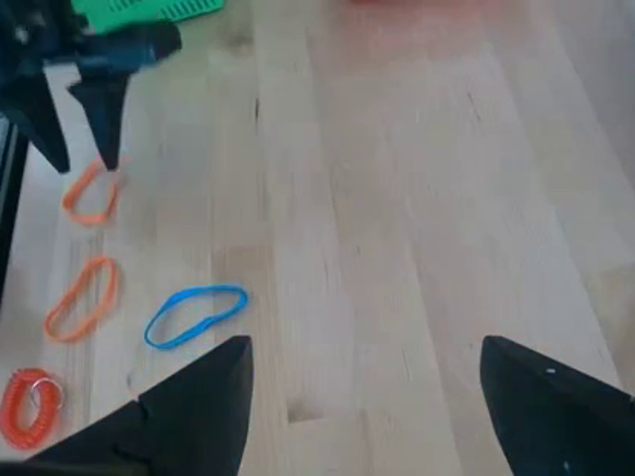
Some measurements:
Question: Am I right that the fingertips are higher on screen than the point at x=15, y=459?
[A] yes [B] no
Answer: [A]

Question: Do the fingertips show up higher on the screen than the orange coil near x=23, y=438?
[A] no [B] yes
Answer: [B]

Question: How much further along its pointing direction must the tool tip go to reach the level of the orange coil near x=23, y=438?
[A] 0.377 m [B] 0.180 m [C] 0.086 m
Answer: [B]

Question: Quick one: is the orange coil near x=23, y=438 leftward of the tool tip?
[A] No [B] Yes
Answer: [B]

